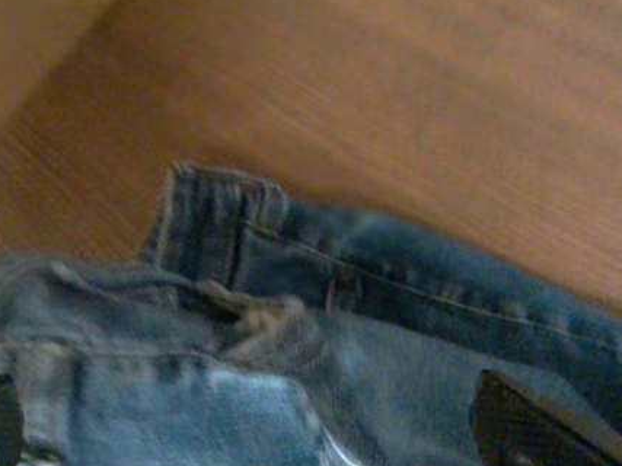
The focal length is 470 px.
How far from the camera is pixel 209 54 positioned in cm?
32.7

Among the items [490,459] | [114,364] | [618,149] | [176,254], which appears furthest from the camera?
[618,149]

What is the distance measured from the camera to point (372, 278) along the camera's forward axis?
27.5cm

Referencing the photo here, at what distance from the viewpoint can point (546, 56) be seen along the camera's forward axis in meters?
0.343

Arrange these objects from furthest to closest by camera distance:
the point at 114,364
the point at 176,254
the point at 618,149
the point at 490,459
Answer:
the point at 618,149 → the point at 176,254 → the point at 114,364 → the point at 490,459

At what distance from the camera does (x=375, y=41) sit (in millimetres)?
339

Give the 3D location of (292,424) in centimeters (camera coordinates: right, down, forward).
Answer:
(-0.9, 8.4, 20.7)

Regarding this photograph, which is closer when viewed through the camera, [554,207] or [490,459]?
[490,459]

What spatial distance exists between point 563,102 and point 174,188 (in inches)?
10.19

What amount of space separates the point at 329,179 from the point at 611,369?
178 millimetres

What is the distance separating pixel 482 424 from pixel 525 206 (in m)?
0.235

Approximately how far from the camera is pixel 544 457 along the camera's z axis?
0.080 meters

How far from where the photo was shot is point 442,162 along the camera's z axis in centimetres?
31.1

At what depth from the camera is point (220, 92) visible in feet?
1.044

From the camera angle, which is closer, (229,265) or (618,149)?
(229,265)

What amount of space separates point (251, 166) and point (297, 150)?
0.032 meters

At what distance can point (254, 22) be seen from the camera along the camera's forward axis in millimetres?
339

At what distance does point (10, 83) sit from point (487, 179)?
31.4 centimetres

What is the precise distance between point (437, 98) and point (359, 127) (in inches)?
2.27

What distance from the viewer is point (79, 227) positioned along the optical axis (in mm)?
280

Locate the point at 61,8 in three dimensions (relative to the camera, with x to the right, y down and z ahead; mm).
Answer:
(-167, -151, 296)

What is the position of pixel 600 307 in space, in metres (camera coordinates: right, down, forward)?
(0.162, 0.042, 0.289)

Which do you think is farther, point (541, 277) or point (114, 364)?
point (541, 277)
